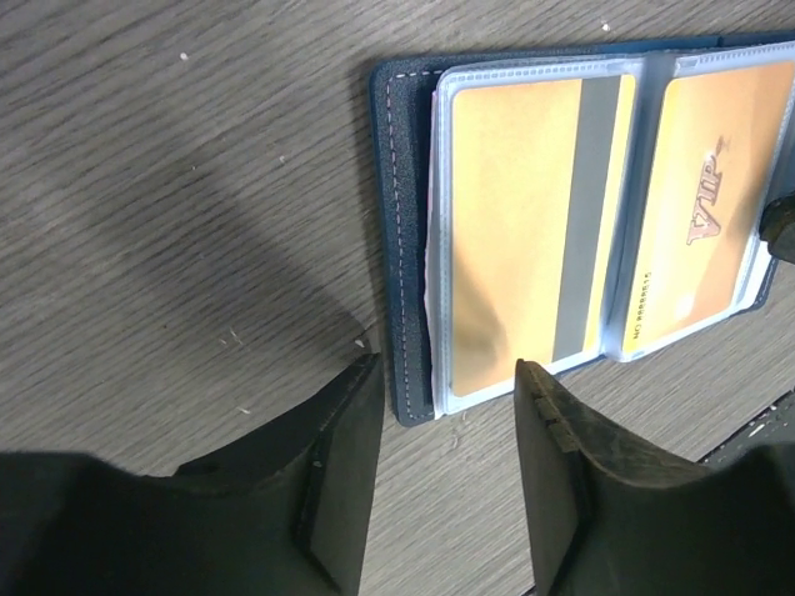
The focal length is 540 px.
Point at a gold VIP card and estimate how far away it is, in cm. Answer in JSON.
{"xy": [723, 106], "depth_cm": 15.4}
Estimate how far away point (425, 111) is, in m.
0.12
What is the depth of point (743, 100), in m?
0.16
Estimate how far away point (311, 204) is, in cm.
12.6
